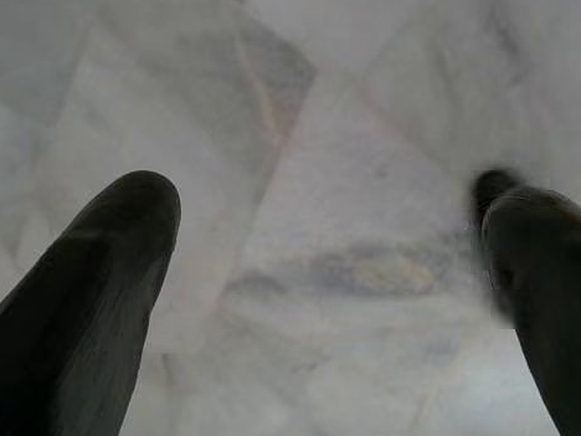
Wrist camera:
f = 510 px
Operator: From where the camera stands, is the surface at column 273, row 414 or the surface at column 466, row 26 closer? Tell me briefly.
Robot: Looks like the surface at column 466, row 26.
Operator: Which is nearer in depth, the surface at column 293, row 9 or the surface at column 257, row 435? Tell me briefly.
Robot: The surface at column 293, row 9, by the look of it.
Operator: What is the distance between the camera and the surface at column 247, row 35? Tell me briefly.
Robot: Close to 65.2 centimeters.
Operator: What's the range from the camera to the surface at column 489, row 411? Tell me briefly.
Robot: I'd say 66.8 centimeters.
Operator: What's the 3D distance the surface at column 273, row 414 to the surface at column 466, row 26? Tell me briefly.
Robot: It comes to 58.7 centimeters.
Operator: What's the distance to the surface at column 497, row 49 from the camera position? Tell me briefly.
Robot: About 58.9 centimeters from the camera.
